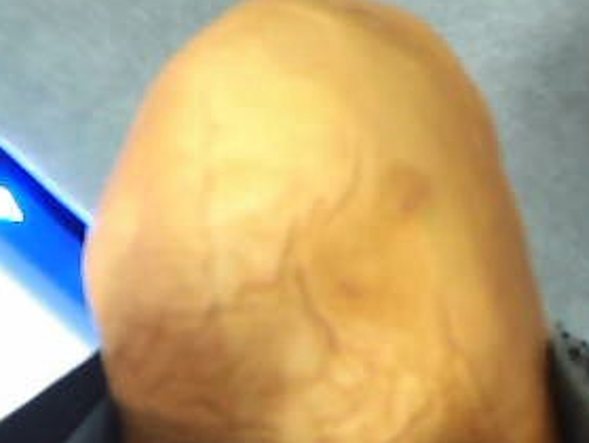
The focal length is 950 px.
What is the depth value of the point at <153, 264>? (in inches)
3.9 in

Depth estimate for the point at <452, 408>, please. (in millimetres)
98 mm

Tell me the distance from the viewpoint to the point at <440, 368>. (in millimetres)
98 mm

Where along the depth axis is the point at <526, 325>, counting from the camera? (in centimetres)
11.3 cm

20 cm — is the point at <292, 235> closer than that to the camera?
yes

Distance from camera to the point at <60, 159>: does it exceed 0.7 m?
no

